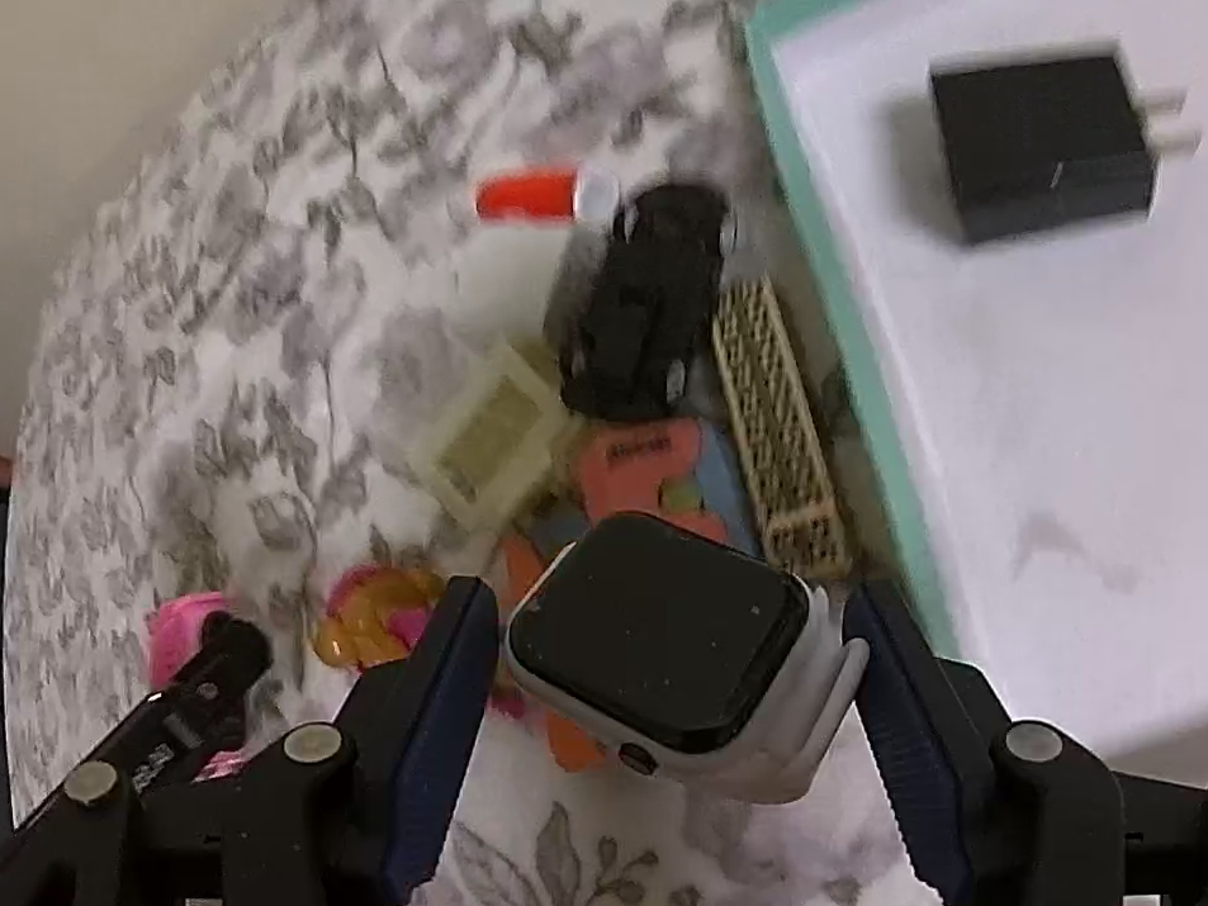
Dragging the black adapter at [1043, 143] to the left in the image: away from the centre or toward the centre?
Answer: toward the centre
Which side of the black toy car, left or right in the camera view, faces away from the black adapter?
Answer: left
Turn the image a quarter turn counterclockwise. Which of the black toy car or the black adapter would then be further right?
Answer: the black toy car
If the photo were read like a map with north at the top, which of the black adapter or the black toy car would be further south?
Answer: the black toy car
